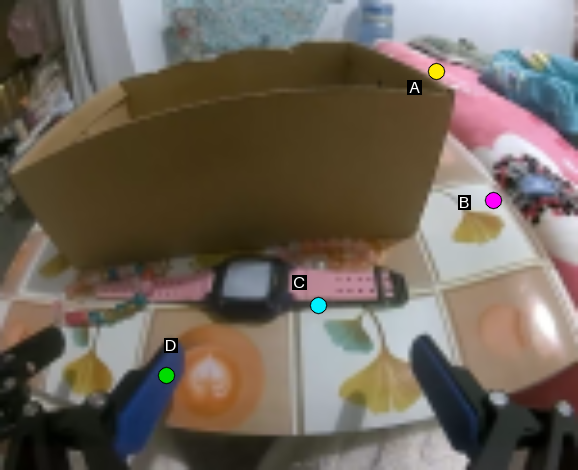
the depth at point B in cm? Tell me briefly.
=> It's 20.2 centimetres away.
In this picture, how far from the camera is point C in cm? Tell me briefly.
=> 17.0 centimetres or so.
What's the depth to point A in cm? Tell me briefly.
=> 49.0 centimetres or so.
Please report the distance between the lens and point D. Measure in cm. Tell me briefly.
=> That's 8.7 centimetres.
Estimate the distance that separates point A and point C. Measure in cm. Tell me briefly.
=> The distance is about 61.4 centimetres.
